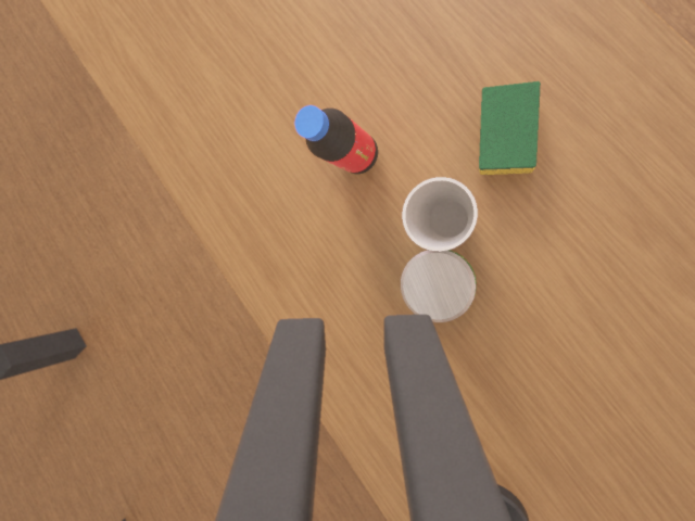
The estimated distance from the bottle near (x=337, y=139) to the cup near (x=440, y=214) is 0.159 meters.
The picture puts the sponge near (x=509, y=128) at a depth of 0.396 meters.
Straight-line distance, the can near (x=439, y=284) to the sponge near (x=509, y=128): 0.181 meters.
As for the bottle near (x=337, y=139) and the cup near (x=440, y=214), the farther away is the cup.
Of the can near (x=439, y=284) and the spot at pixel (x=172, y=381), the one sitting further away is the spot at pixel (x=172, y=381).
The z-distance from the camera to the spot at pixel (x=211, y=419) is 1.689 meters.
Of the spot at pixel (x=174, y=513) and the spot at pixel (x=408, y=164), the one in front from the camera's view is the spot at pixel (x=408, y=164).
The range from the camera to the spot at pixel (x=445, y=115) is 0.456 meters.
